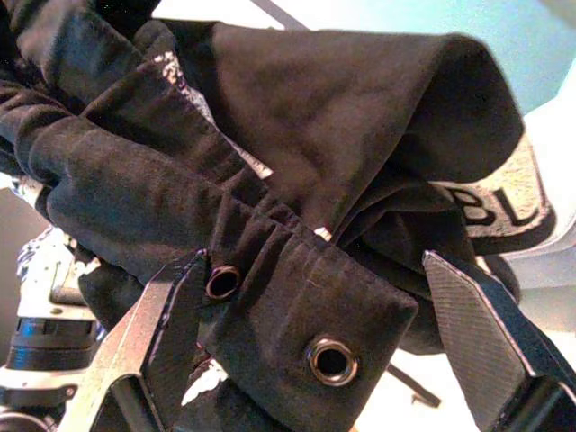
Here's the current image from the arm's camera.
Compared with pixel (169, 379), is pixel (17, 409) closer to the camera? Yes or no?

No.

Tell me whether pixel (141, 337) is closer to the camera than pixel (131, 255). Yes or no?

Yes.

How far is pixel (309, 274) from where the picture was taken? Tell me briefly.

Approximately 11.0 centimeters.

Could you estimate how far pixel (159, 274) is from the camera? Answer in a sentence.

I'd estimate 9.3 centimeters.

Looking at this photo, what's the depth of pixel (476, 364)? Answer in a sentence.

It's roughly 8.2 centimeters from the lens.

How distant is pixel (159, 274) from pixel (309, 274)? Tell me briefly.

Estimated: 4.3 centimeters.

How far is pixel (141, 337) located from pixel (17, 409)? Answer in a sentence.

The distance is about 26.0 centimeters.

